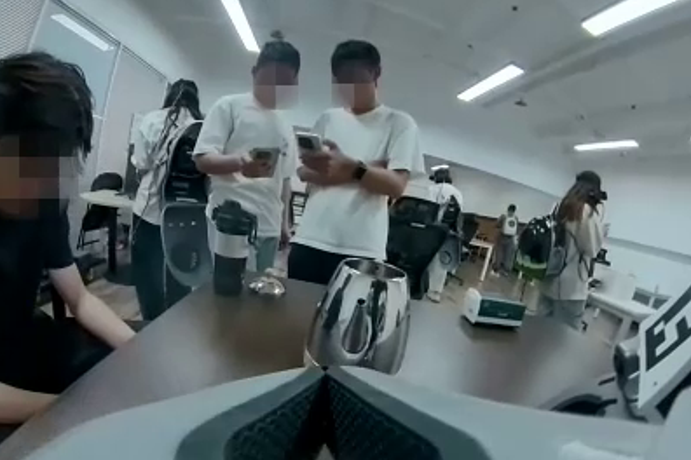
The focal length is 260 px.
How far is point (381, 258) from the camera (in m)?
1.05
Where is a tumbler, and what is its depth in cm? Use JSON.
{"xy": [232, 248], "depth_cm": 55.9}
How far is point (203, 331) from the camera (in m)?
0.43
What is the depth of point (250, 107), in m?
1.02
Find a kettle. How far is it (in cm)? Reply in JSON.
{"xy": [360, 316], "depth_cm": 29.0}
